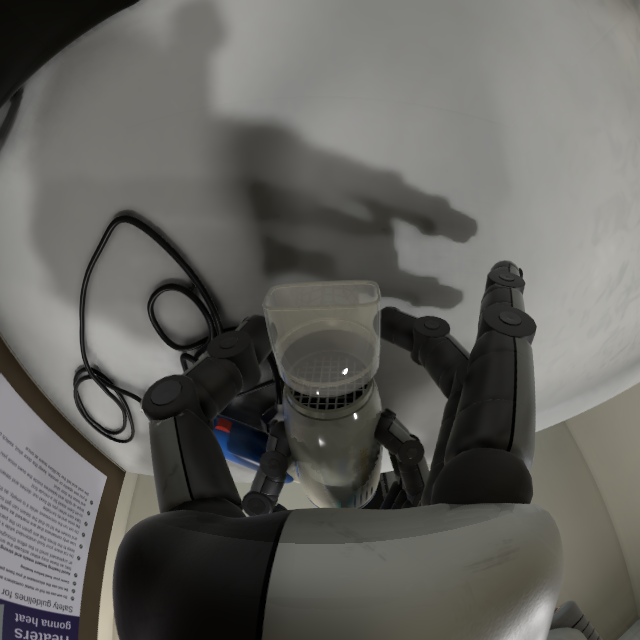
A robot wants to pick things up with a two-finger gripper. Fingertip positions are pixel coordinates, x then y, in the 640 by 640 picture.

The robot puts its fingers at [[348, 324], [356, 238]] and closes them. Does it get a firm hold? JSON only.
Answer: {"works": true}

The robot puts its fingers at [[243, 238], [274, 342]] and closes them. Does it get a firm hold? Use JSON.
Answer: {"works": false, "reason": "blocked"}

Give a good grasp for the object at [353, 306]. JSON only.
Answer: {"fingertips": [[315, 257], [323, 323]]}

